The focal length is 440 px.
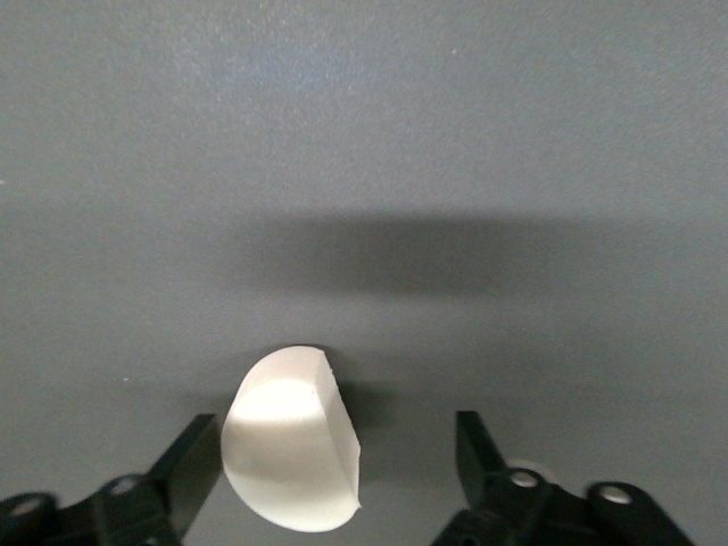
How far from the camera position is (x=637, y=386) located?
0.178 metres

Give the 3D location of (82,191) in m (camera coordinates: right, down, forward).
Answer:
(-0.103, -0.031, 0.158)

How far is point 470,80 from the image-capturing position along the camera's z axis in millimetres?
147

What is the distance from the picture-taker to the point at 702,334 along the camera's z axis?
0.172 m

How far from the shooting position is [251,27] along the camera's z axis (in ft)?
0.470

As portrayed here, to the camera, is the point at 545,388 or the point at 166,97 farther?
the point at 545,388

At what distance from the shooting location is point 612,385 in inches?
6.99

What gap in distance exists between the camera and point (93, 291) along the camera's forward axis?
0.550ft

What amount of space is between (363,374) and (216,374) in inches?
2.33

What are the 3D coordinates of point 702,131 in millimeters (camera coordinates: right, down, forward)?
(116, -51, 151)

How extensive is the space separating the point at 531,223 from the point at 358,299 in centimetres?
7.0

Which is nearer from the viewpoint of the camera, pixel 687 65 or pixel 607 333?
pixel 687 65

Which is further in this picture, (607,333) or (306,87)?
(607,333)

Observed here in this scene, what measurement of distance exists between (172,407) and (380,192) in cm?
12.2

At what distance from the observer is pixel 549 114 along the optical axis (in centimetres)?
15.0

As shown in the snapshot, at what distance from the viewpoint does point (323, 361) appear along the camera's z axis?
0.169 meters

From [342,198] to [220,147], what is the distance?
4.6 cm

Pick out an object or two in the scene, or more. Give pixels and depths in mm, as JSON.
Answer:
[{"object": "bun", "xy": [290, 456], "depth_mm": 147}]
